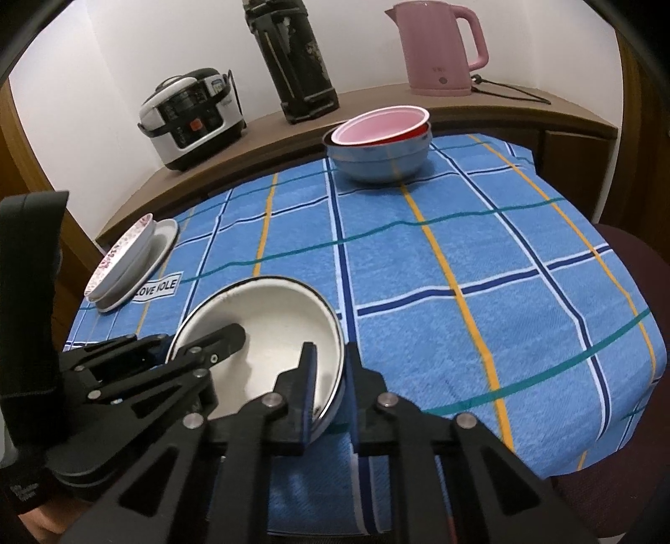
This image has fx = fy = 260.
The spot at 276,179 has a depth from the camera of 0.351m.
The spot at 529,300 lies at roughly 0.135m from the camera.
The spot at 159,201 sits 0.414m from the camera.
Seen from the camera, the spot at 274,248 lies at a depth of 0.246m.
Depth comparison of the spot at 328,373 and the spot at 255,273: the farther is the spot at 255,273.
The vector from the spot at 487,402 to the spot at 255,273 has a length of 0.209m.
